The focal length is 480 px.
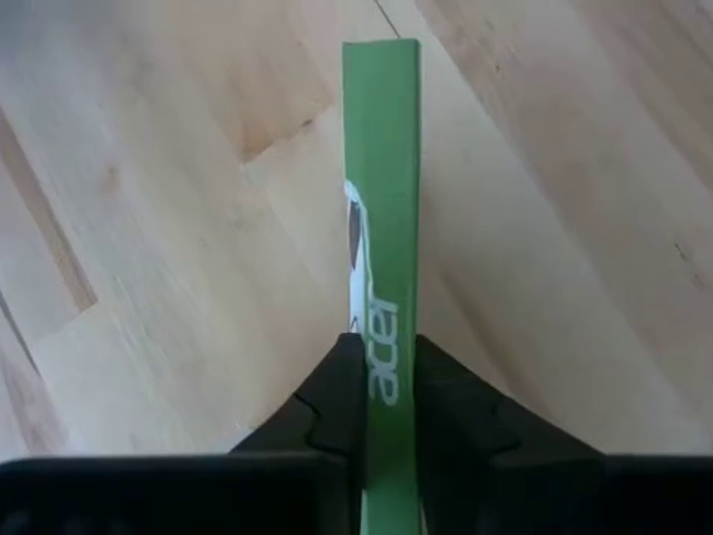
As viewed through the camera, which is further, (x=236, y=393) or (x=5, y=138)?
(x=5, y=138)

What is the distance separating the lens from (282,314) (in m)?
0.185

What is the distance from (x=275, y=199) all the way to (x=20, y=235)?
0.122m

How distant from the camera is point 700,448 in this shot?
0.522ft

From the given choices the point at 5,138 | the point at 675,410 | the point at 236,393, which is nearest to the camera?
the point at 675,410

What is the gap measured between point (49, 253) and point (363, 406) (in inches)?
7.33

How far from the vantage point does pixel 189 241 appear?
0.193m

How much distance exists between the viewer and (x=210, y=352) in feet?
0.626

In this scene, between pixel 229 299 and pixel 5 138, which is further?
pixel 5 138

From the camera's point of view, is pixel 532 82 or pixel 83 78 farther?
pixel 83 78

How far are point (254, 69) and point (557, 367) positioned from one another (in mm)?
159

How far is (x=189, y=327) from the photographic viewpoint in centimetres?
19.3

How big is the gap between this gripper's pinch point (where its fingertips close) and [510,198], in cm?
8.9

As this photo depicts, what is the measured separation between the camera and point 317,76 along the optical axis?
0.607ft

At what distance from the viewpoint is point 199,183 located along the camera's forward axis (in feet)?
0.634

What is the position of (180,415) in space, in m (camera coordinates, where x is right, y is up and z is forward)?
(-0.072, -0.060, 0.193)

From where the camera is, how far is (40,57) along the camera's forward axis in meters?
0.209

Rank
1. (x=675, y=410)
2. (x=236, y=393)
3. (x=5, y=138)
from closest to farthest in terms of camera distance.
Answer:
(x=675, y=410), (x=236, y=393), (x=5, y=138)

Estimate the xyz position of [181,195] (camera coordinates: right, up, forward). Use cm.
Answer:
(-7.2, 2.9, 19.4)

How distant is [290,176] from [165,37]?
82 millimetres

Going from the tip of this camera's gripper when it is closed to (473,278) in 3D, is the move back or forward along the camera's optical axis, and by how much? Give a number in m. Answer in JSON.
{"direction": "forward", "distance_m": 0.063}

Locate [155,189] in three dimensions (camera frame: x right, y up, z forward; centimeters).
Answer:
(-8.4, 3.2, 19.7)

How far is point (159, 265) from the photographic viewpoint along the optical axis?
196 millimetres

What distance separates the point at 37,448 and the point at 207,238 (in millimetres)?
122

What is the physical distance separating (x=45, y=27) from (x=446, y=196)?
193 millimetres

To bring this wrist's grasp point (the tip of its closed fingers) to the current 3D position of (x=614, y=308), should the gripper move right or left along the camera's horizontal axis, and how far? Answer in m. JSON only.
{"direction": "right", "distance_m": 0.080}

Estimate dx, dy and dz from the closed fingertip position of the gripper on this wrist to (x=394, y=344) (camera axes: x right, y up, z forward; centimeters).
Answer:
(0.0, 0.7, -2.5)
